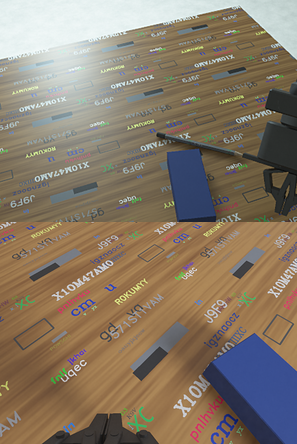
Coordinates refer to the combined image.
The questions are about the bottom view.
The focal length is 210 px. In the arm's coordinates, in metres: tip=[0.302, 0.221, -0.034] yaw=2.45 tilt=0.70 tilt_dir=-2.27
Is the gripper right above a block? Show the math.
Block: pixel (273, 397)
Where the gripper would land if it went straight down: (112, 433)
Gap right in the image ≈ 0.110 m
Gap up in the image ≈ 0.019 m
Image right, in the arm's axes = (cos(yaw), sin(yaw)) = (cos(2.45), sin(2.45)) = (-0.770, 0.638)
Image up, in the arm's axes = (-sin(yaw), cos(yaw)) = (-0.638, -0.770)
Move = gap right × image right + gap up × image up = 0.110 × (-0.770, 0.638) + 0.019 × (-0.638, -0.770) = (-0.097, 0.056) m
New position = tip + move = (0.302, 0.221) + (-0.097, 0.056) = (0.205, 0.277) m
Length of the move = √((-0.097)² + 0.056²) = 0.112 m
Lined up (within 0.02 m)? 0.112 ≥ 0.02, so no
